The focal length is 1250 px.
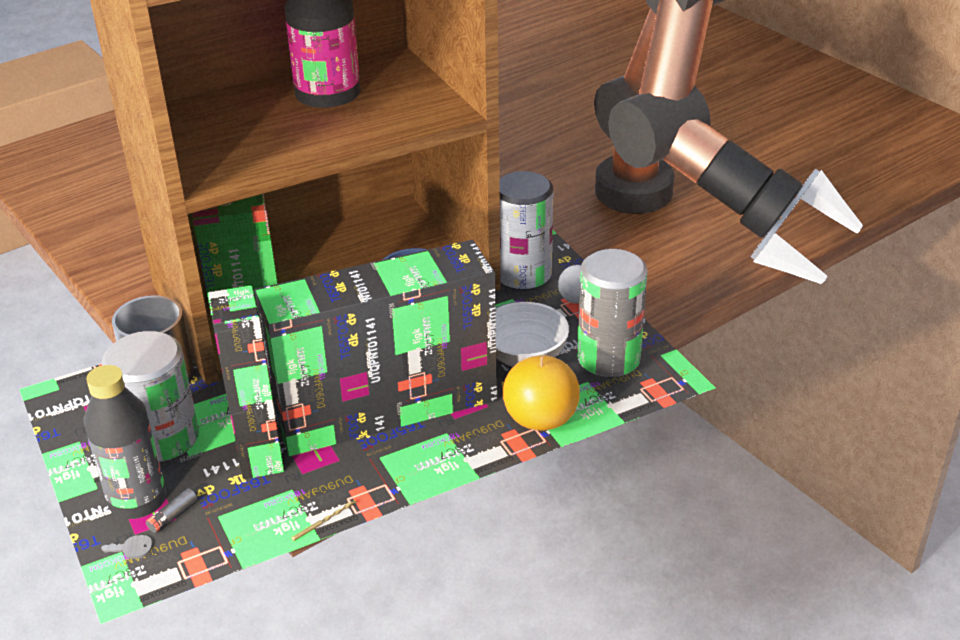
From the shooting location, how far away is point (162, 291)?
1391mm

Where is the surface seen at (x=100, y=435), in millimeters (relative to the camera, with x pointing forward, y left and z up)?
(1091, 331, -101)

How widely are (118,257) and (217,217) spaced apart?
24.1 centimetres

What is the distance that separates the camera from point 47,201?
1.592m

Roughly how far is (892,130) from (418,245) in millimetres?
689

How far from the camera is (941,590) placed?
2141 millimetres

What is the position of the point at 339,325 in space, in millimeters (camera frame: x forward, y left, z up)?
(1145, 128, -5)

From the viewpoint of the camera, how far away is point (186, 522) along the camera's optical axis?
1150mm

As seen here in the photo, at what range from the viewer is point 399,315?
116.3cm

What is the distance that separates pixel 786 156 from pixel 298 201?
0.644 meters

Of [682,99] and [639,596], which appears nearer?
[682,99]

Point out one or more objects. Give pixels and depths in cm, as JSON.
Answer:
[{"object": "battery", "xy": [171, 510], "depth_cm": 114.5}, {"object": "box", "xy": [379, 345], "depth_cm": 117.6}]

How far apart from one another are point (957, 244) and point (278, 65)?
103.2 centimetres

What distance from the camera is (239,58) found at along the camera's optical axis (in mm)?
1340

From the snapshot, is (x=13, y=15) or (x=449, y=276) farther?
(x=13, y=15)

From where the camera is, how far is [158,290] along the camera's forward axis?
1.419 meters

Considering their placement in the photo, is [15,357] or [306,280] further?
[15,357]

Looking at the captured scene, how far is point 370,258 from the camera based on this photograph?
145.3 cm
